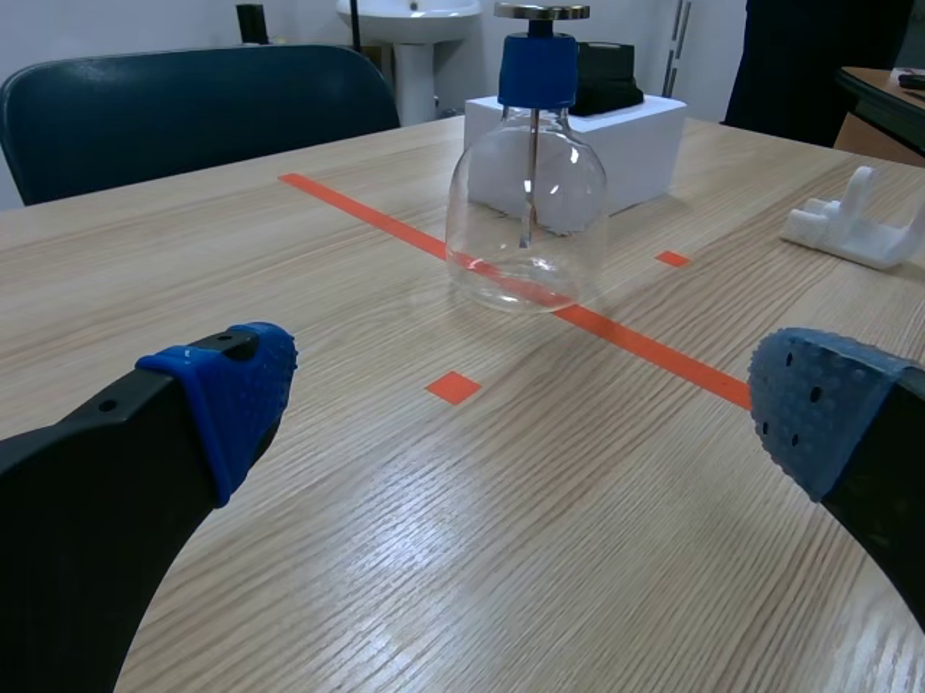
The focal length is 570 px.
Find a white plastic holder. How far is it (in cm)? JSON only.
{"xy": [830, 227], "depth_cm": 41.2}
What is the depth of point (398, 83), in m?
2.429
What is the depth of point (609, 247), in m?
0.411
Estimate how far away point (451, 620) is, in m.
0.179
